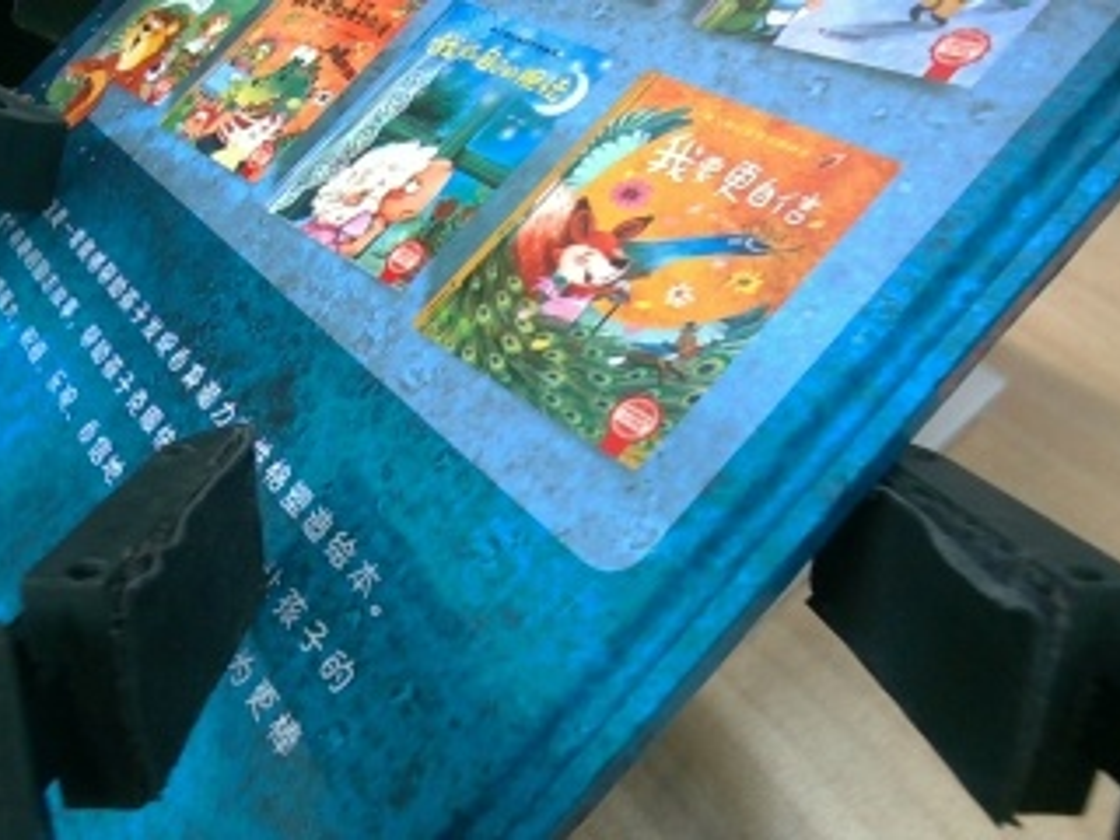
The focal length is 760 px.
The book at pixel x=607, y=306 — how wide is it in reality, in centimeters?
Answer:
about 4.5cm
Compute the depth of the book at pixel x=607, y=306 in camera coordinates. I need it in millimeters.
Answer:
about 89mm
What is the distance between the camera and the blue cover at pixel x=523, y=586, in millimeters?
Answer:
about 80mm
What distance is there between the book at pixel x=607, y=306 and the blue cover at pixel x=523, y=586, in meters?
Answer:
about 0.034m
